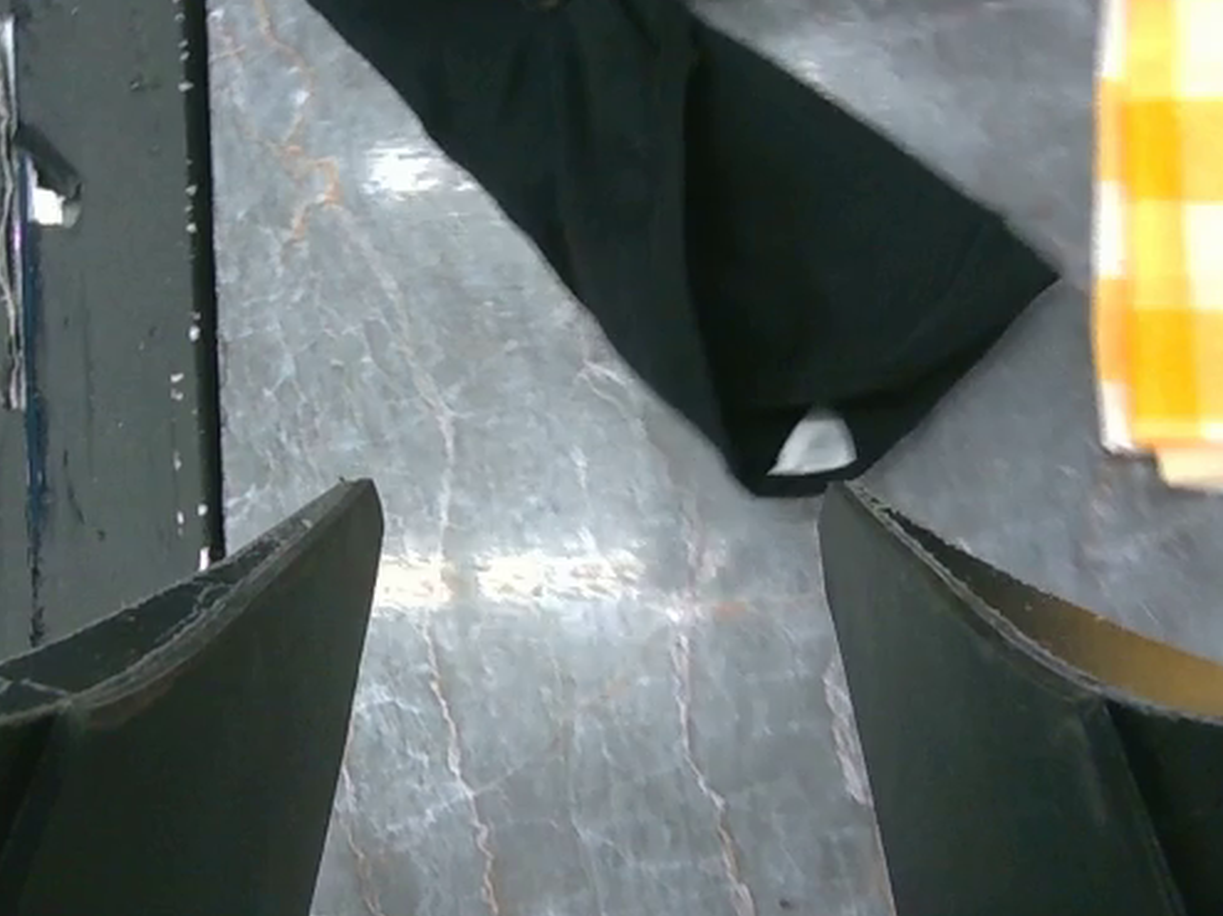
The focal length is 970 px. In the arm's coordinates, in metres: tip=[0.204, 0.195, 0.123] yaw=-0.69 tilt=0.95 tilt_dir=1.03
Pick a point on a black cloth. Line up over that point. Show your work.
Black cloth: pixel (761, 253)
Going straight down, the gripper lands at: (691, 487)
Gap right in the image: about 0.020 m
Gap up in the image: about 0.059 m
Image right, in the arm's axes = (cos(yaw), sin(yaw)) = (cos(-0.69), sin(-0.69)) = (0.771, -0.637)
Image up, in the arm's axes = (-sin(yaw), cos(yaw)) = (0.637, 0.771)
Move = gap right * image right + gap up * image up = 0.020 * (0.771, -0.637) + 0.059 * (0.637, 0.771) = (0.053, 0.033) m
Target = tip + move = (0.204, 0.195) + (0.053, 0.033) = (0.257, 0.228) m
Distance to move = sqrt(0.053^2 + 0.033^2) = 0.062 m
Already lined up (within 0.02 m)? 0.062 >= 0.02, so no
